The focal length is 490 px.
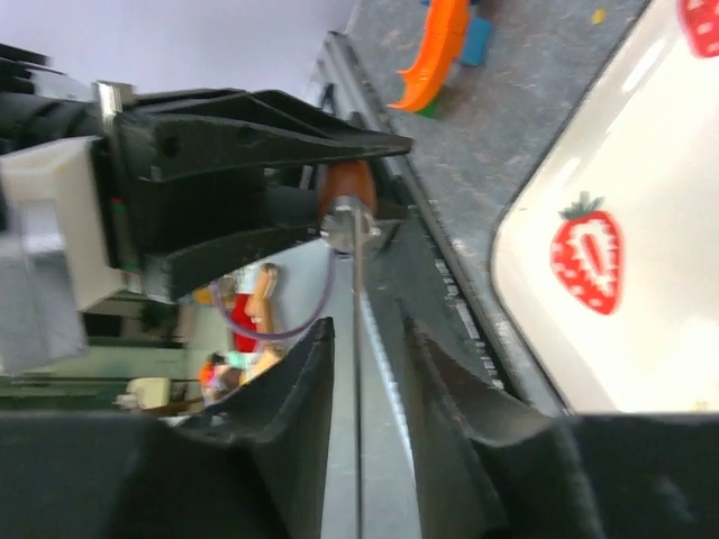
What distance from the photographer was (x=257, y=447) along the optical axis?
0.199 ft

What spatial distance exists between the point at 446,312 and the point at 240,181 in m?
0.223

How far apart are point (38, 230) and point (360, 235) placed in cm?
10.9

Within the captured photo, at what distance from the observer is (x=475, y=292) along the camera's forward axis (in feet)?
1.172

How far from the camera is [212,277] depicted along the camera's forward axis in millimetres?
204

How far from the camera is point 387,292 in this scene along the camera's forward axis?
0.468 meters

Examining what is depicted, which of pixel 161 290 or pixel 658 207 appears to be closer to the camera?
pixel 161 290

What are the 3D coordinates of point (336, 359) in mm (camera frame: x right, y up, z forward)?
(-26, -104, 561)

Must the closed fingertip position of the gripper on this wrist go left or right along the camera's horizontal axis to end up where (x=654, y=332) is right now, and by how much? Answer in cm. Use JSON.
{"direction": "right", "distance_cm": 13.8}

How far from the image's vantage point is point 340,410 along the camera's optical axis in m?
0.537

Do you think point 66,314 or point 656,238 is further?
point 656,238

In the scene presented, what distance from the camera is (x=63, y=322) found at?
0.143m

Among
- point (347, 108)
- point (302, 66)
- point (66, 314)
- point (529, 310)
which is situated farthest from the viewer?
point (302, 66)

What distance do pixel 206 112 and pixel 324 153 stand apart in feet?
0.164

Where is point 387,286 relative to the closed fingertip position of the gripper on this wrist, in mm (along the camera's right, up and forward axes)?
(24, 1, 320)

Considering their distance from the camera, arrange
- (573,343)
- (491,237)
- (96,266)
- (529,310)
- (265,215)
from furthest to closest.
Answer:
(491,237) → (529,310) → (573,343) → (265,215) → (96,266)

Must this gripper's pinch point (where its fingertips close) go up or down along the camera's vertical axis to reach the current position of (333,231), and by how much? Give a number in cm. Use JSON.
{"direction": "up", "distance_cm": 3.4}

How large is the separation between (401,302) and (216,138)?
0.944 feet

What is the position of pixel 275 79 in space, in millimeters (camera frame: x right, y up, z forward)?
(-128, 293, 750)

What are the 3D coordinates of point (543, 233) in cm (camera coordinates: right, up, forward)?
(11.3, 2.2, 29.5)

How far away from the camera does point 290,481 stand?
0.273 ft

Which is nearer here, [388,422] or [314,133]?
[314,133]

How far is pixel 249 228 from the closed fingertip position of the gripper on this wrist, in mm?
86

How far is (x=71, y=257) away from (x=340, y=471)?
16.91 inches

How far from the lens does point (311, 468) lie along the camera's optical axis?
109 millimetres

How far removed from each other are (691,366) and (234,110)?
0.754ft

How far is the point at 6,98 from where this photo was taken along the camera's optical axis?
22.8 cm
